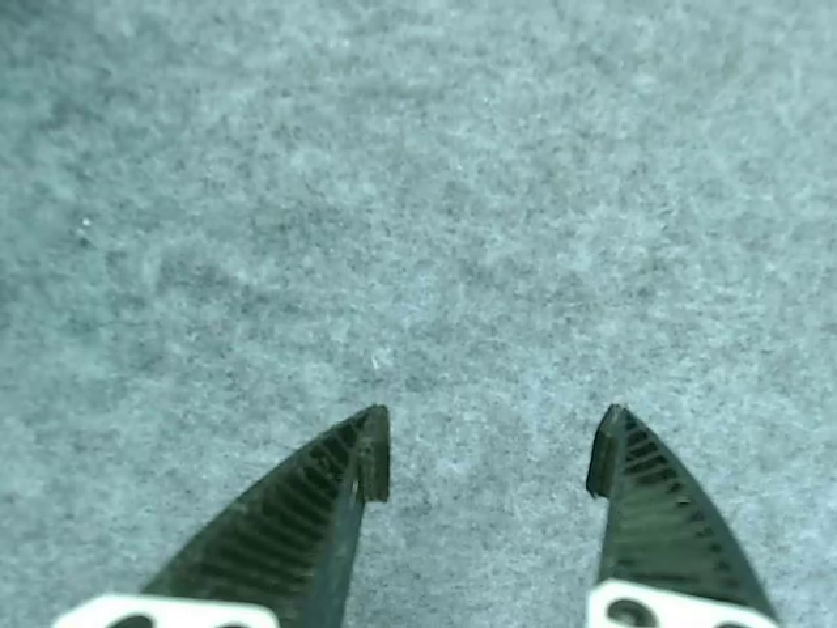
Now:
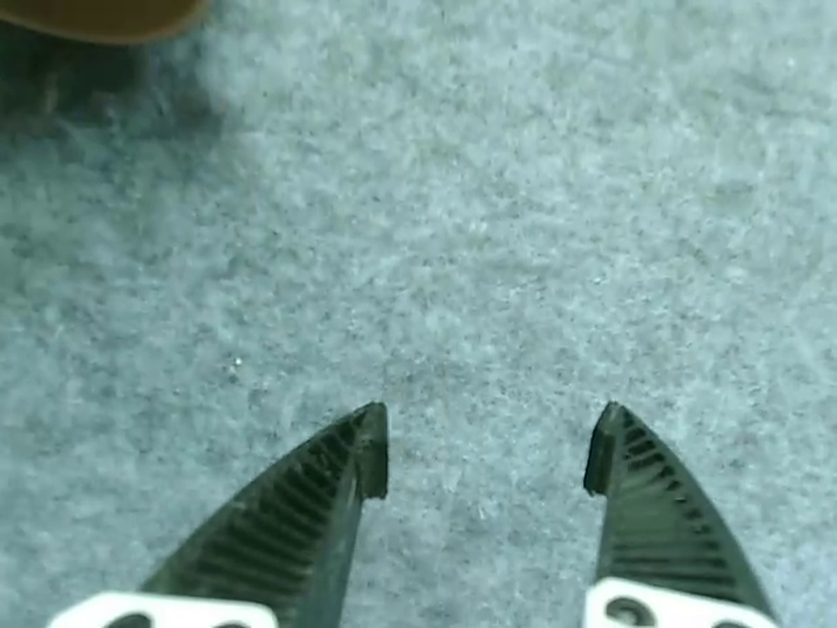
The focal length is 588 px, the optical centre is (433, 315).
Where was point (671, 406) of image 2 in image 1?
[573, 236]
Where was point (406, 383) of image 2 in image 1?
[279, 234]
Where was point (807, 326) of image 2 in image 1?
[723, 136]
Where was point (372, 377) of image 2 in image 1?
[239, 229]
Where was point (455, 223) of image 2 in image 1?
[316, 42]
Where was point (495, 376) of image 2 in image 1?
[377, 218]
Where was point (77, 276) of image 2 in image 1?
out of view
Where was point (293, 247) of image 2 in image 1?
[128, 86]
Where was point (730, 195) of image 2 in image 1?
out of view
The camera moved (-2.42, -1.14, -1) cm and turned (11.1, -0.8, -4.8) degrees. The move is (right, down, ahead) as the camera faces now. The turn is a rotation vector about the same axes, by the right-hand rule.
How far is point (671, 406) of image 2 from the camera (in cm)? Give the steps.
Same point in image 1: (573, 236)
Lens distortion: small
Corrected for the turn = (573, 236) rotated by (-11.1, 0.8, 4.8) degrees = (582, 363)
Parallax in x = 582 - 671 = -89 px
Pixels from centre = 582 - 433 = 149 px
Depth = (focal length × move right - pixels from centre × move ahead) / parallax = (588 × (-2.42) - 149 × (-1)) / (-89) = (-1422.96 - (-149)) / (-89) = -1273.96 / (-89) = 14.3 cm
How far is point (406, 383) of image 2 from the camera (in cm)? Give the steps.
Same point in image 1: (279, 234)
Lens distortion: small
Corrected for the turn = (279, 234) rotated by (-11.1, 0.8, 4.8) degrees = (292, 336)
Parallax in x = 292 - 406 = -114 px
Pixels from centre = 292 - 433 = -141 px
Depth = (focal length × move right - pixels from centre × move ahead) / parallax = (588 × (-2.42) - (-141) × (-1)) / (-114) = (-1422.96 - 141) / (-114) = -1563.96 / (-114) = 13.7 cm
